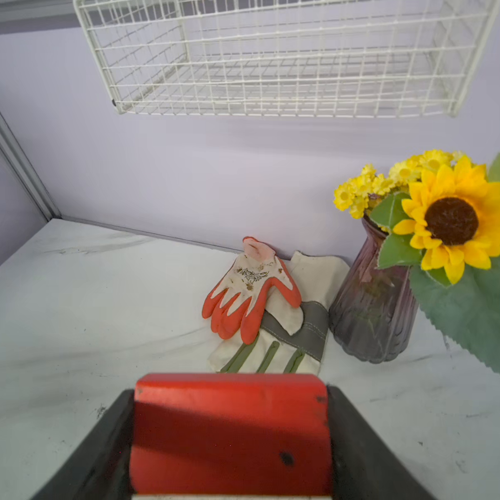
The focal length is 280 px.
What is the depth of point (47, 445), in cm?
35.9
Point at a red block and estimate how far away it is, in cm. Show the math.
Location: (231, 433)
Edge pixels: (133, 434), (329, 434)
Apparent span = 329 − 133 = 196 px
True span ≈ 5.8 cm
Depth = focal length × true span / apparent span = 280 × 5.8 / 196 = 8.3 cm
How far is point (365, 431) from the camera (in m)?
0.072
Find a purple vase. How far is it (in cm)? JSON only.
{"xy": [372, 311], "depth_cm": 33.0}
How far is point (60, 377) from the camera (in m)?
0.419
